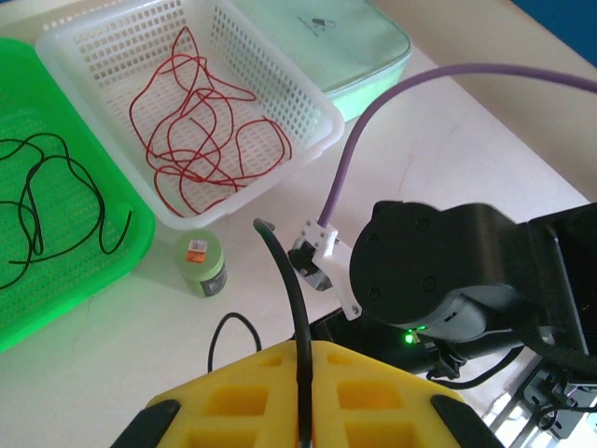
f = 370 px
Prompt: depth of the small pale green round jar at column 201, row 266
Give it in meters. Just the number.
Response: 0.367

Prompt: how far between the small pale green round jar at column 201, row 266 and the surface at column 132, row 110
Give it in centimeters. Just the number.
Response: 31.9

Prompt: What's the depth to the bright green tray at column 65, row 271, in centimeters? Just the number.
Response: 44.4

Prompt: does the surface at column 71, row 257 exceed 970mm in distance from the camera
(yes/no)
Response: no

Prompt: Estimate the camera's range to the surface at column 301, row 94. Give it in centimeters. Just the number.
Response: 49.9

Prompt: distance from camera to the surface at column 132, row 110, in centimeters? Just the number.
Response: 55.0

